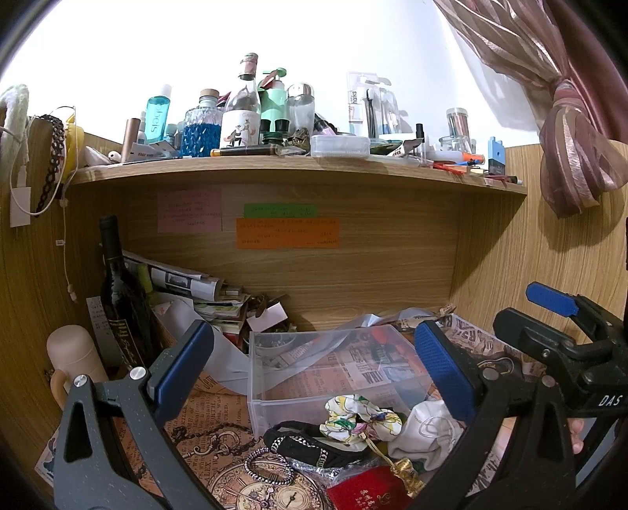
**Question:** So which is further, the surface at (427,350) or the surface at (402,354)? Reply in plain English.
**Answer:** Between the surface at (427,350) and the surface at (402,354), the object deeper in the scene is the surface at (402,354).

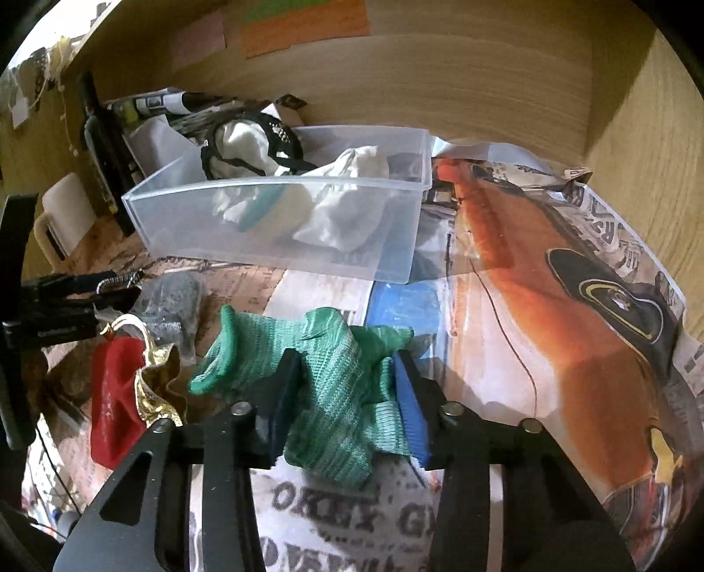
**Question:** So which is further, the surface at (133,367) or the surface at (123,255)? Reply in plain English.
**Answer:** Between the surface at (133,367) and the surface at (123,255), the object deeper in the scene is the surface at (123,255).

